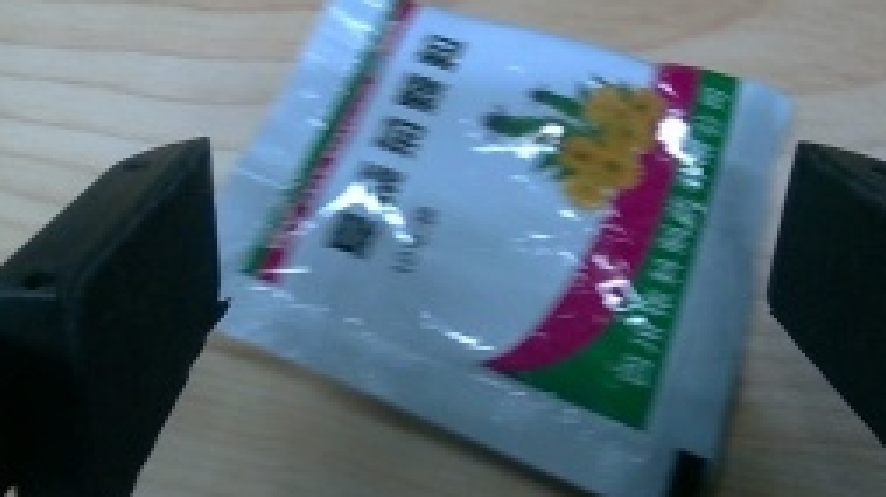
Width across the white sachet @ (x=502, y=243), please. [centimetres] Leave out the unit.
8.6
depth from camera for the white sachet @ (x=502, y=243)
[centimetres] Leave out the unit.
11.8
